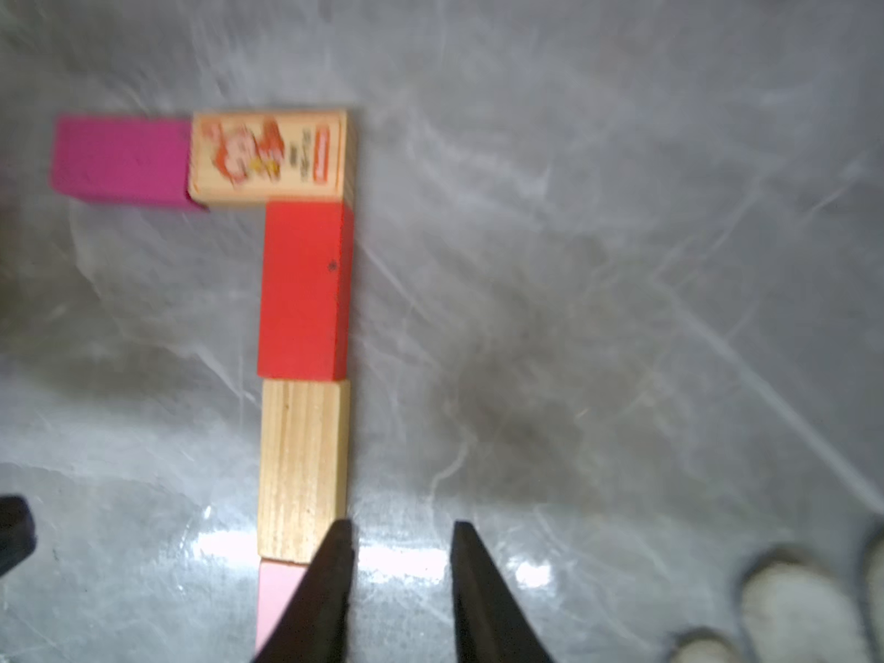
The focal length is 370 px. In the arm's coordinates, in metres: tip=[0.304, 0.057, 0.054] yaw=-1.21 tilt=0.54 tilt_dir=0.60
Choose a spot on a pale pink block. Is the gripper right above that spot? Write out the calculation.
Pale pink block: at (278, 574)
Going straight down, the gripper lands at: (421, 483)
Offset right in the image ≈ -0.050 m
Offset up in the image ≈ -0.027 m
Image right, in the arm's axes = (cos(yaw), sin(yaw)) = (cos(-1.21), sin(-1.21)) = (0.353, -0.936)
Image up, in the arm's axes = (-sin(yaw), cos(yaw)) = (0.936, 0.353)
Move = offset right × image right + offset up × image up = -0.050 × (0.353, -0.936) + (-0.027) × (0.936, 0.353) = (-0.043, 0.037) m
New position = tip + move = (0.304, 0.057) + (-0.043, 0.037) = (0.261, 0.094) m
Length of the move = √((-0.043)² + 0.037²) = 0.057 m
Lined up (within 0.02 m)? 0.057 ≥ 0.02, so no
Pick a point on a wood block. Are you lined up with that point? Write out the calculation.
Wood block: at (304, 408)
Going straight down, the gripper lands at: (421, 483)
Offset right in the image ≈ -0.040 m
Offset up in the image ≈ 0.027 m
Image right, in the arm's axes = (cos(yaw), sin(yaw)) = (cos(-1.21), sin(-1.21)) = (0.353, -0.936)
Image up, in the arm's axes = (-sin(yaw), cos(yaw)) = (0.936, 0.353)
Move = offset right × image right + offset up × image up = -0.040 × (0.353, -0.936) + 0.027 × (0.936, 0.353) = (0.011, 0.047) m
New position = tip + move = (0.304, 0.057) + (0.011, 0.047) = (0.315, 0.104) m
Length of the move = √(0.011² + 0.047²) = 0.048 m
Lined up (within 0.02 m)? 0.048 ≥ 0.02, so no
